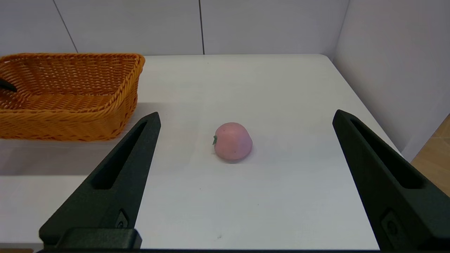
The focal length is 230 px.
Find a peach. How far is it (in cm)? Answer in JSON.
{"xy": [232, 140], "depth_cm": 33.9}
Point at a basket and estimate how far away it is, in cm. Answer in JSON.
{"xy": [70, 95], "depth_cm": 49.3}
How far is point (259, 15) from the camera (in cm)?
62.7
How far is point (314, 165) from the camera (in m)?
0.355
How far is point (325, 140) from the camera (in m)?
0.398
